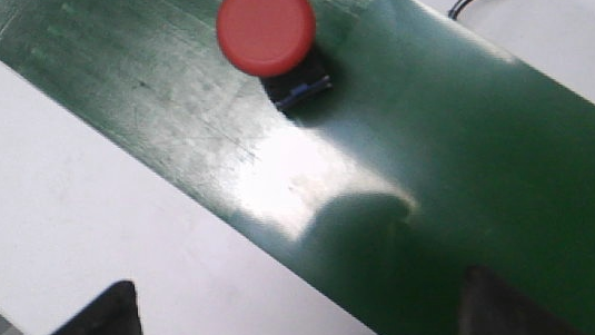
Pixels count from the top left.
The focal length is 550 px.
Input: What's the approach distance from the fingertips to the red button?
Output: 9.8cm from the fingertips.
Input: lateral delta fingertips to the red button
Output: For the red button: 1.3cm left.
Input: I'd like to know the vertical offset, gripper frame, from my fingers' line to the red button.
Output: Looks like 5.2cm up.
